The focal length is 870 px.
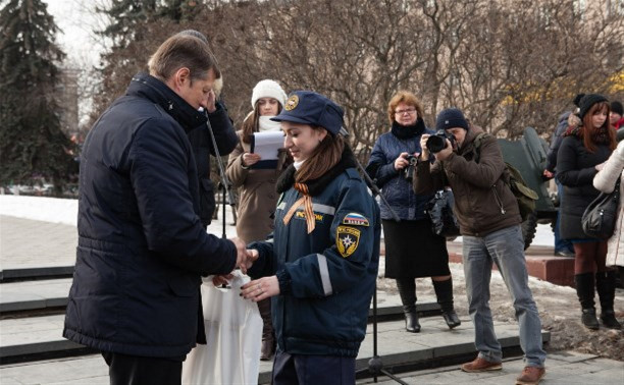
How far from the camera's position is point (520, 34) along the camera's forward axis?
15148 millimetres

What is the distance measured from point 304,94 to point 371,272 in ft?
2.59

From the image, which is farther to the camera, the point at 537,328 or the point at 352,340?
the point at 537,328

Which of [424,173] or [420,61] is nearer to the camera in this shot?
[424,173]

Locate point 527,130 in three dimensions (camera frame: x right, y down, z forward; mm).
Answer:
(2999, -858, 12078)

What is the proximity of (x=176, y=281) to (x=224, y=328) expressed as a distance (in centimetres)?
60

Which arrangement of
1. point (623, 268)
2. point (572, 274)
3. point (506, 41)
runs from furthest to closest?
point (506, 41), point (572, 274), point (623, 268)

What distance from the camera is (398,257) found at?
22.7 ft

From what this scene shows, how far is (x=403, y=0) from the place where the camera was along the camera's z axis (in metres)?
14.9

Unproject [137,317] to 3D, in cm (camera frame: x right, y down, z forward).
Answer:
(-59, 42, 295)

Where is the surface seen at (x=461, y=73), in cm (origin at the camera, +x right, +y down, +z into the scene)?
(275, -219, 1602)

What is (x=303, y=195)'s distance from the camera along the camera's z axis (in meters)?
3.61

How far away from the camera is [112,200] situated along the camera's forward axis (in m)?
2.97

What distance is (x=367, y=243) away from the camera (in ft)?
11.4

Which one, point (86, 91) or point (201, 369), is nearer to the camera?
point (201, 369)

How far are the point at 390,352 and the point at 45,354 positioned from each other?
247cm

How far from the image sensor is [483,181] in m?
5.85

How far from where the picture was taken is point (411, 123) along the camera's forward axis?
22.6ft

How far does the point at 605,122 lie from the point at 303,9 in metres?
8.26

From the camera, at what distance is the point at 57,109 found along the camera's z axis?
42094 millimetres

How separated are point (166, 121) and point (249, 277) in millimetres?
1020

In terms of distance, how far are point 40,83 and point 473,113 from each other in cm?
3098

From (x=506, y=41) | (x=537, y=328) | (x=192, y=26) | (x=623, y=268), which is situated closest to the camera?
(x=537, y=328)
